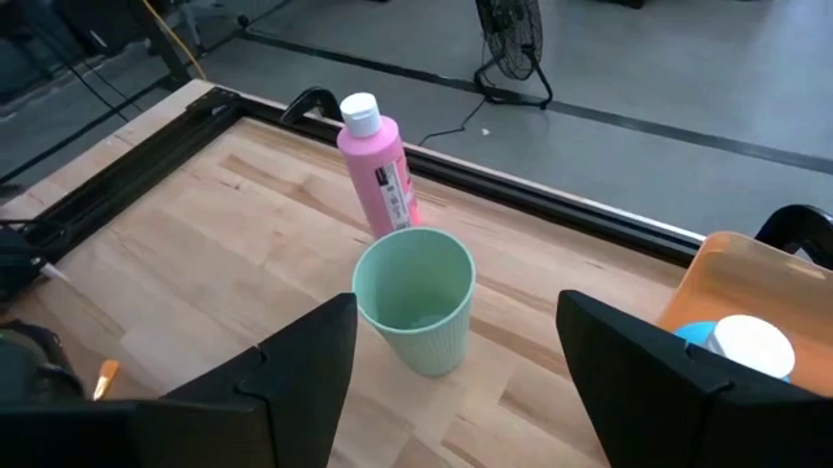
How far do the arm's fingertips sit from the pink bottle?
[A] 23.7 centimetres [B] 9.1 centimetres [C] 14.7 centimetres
[A]
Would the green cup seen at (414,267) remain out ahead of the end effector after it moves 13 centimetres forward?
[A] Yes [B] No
[A]
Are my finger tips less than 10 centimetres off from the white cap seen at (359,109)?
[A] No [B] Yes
[A]
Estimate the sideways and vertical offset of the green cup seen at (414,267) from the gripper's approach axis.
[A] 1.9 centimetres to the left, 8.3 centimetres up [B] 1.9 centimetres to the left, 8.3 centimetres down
[B]
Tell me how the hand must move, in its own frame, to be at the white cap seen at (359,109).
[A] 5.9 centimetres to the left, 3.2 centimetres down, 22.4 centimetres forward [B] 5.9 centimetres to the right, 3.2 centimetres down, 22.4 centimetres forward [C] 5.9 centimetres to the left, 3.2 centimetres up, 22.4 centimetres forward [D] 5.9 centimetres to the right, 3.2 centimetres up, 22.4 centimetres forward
[C]
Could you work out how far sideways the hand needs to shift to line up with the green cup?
1.9 centimetres to the left
